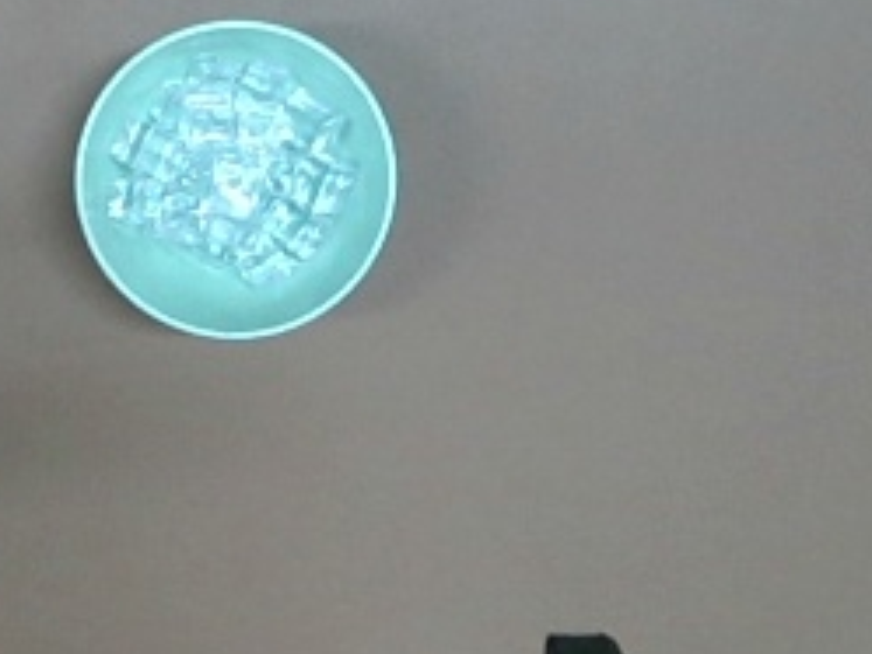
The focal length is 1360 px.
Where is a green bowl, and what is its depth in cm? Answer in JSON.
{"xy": [176, 288], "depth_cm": 59.4}
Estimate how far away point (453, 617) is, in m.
0.648
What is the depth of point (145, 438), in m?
0.633
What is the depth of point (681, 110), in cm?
62.3
